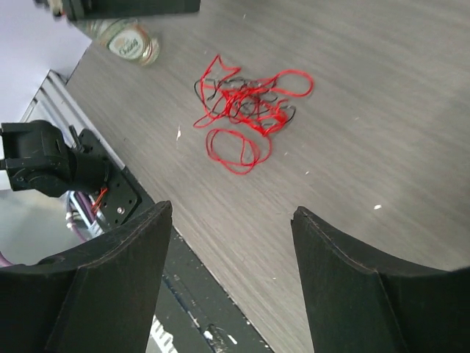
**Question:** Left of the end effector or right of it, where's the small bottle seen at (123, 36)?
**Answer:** Left.

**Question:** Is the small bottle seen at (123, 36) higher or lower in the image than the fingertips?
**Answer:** Higher.

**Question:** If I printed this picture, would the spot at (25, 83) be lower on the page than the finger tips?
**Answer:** No.

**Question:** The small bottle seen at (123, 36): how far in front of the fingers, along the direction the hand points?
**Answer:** Approx. 325mm.

